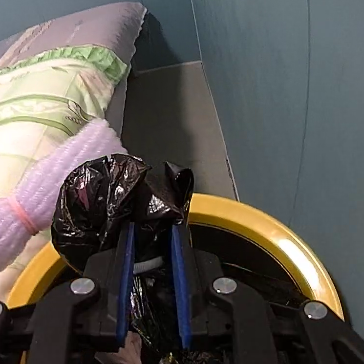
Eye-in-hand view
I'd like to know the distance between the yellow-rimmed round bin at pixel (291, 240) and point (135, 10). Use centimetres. approximately 144.8 cm
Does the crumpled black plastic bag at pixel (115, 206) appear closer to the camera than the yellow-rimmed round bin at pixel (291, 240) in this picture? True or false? true
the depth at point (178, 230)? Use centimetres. approximately 11.4 cm
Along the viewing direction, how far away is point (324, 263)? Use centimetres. approximately 27.4 cm
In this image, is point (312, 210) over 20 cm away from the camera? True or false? true
